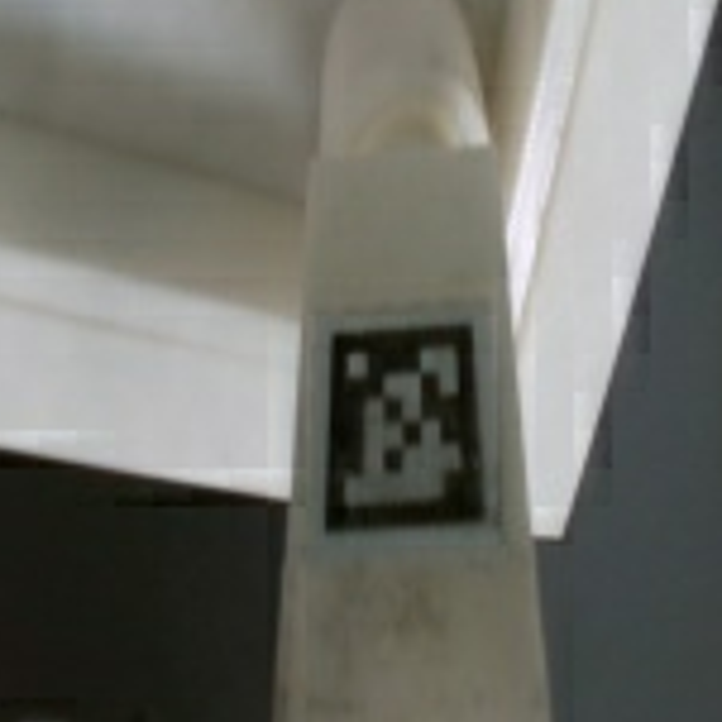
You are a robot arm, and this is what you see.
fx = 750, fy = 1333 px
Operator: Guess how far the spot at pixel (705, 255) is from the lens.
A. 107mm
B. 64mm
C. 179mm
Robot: C.
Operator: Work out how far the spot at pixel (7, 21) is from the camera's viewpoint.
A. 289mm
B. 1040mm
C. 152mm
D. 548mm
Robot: C.
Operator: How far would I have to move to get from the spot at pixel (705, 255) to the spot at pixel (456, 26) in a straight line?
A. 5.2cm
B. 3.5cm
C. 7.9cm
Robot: C.
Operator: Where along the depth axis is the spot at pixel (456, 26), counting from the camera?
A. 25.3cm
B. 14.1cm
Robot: B.
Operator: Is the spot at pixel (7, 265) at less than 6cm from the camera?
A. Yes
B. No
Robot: B.
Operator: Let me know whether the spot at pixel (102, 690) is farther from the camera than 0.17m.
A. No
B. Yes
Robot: B.
